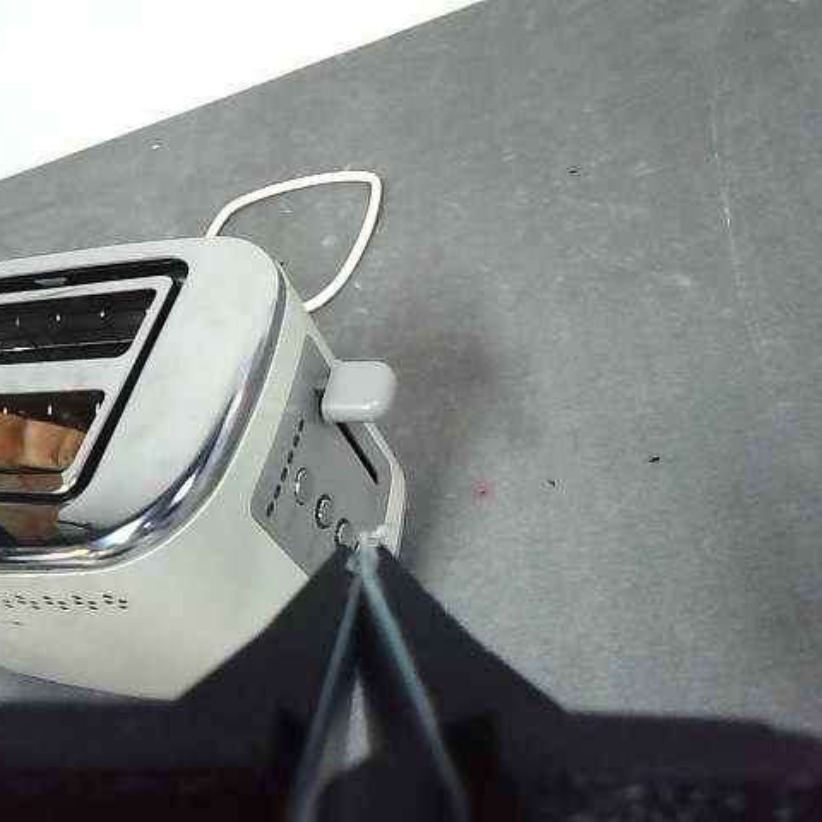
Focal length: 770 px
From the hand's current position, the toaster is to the left.
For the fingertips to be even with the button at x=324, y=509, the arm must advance 164 mm.
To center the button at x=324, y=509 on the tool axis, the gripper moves 20 mm to the left and 81 mm down.
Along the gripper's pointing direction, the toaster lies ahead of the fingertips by 122 mm.
